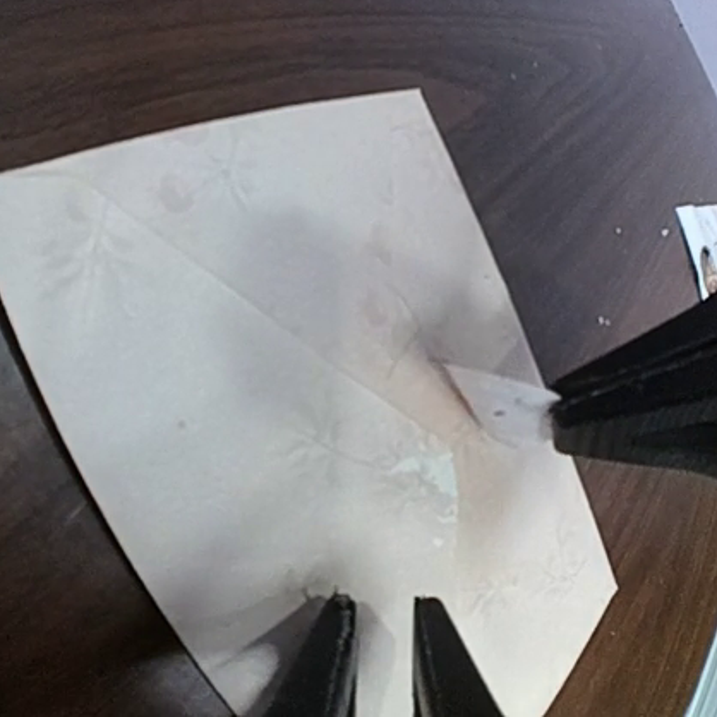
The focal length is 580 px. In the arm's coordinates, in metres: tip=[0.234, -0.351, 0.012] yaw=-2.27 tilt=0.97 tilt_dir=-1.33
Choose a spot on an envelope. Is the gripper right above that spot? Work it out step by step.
Envelope: pixel (244, 297)
Going straight down, the gripper lands at: (359, 616)
Offset right in the picture ≈ -0.027 m
Offset up in the picture ≈ 0.056 m
Picture right, in the arm's axes = (cos(yaw), sin(yaw)) = (cos(-2.27), sin(-2.27)) = (-0.644, -0.765)
Picture up, in the arm's axes = (-sin(yaw), cos(yaw)) = (0.765, -0.644)
Move = offset right × picture right + offset up × picture up = -0.027 × (-0.644, -0.765) + 0.056 × (0.765, -0.644) = (0.060, -0.015) m
Goal = tip + move = (0.234, -0.351) + (0.060, -0.015) = (0.294, -0.366) m
Distance to move = √(0.060² + (-0.015)²) = 0.062 m
Lined up (within 0.02 m)? 0.062 ≥ 0.02, so no
